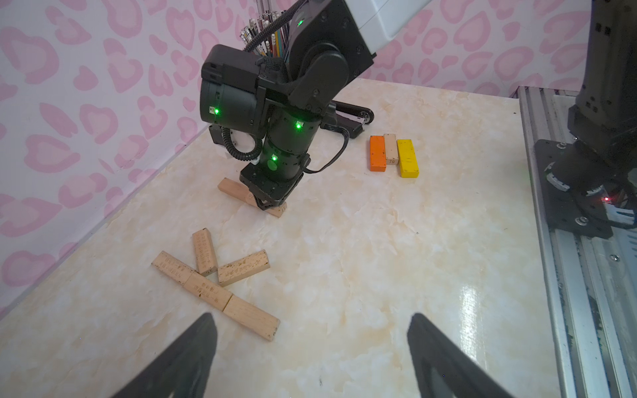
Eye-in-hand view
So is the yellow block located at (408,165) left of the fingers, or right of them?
right
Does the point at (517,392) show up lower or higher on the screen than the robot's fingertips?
Lower
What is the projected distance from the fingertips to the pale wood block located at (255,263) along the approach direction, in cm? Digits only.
19.8
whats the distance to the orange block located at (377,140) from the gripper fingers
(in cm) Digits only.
43.1
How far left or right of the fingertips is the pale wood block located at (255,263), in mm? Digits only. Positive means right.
-85
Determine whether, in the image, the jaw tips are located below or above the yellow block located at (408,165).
Below
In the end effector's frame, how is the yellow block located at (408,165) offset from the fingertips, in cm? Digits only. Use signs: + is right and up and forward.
[18.2, -5.1, 33.9]
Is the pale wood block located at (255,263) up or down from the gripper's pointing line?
down
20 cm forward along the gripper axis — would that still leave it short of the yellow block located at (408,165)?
Yes
